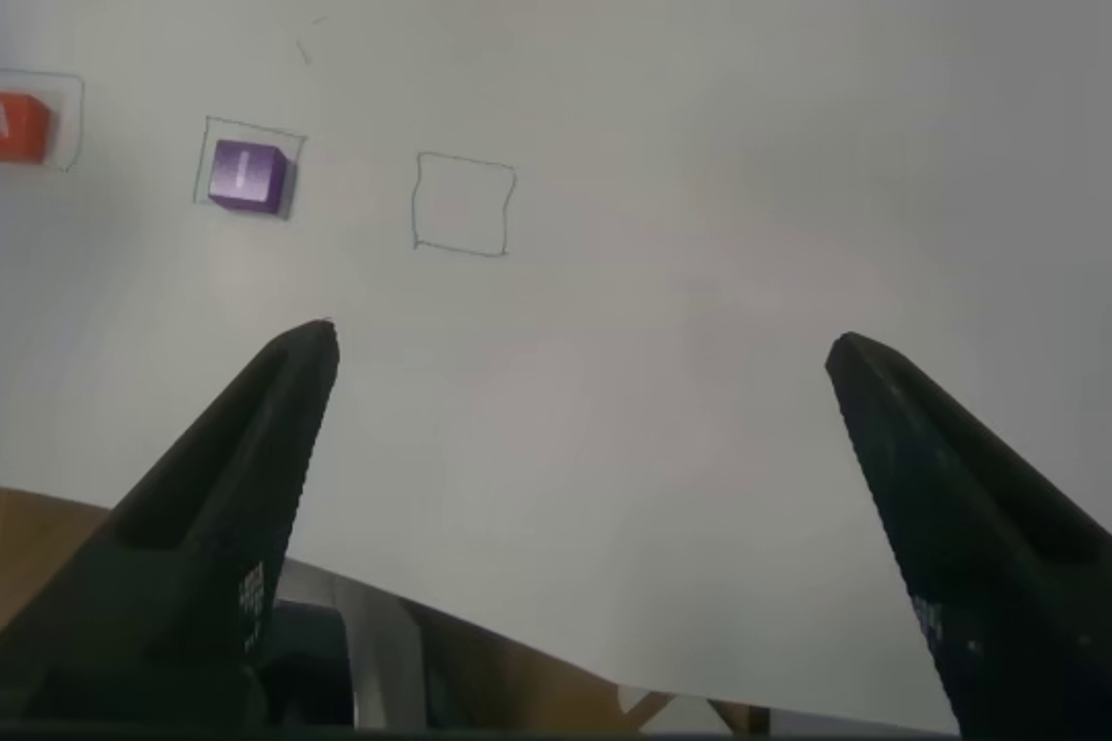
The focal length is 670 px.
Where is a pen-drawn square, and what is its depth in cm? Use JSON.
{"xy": [464, 186], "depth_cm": 34.0}
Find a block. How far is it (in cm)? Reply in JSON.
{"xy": [7, 116], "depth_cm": 32.2}
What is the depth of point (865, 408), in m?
0.107
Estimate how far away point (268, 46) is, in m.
0.343
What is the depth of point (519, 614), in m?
0.325
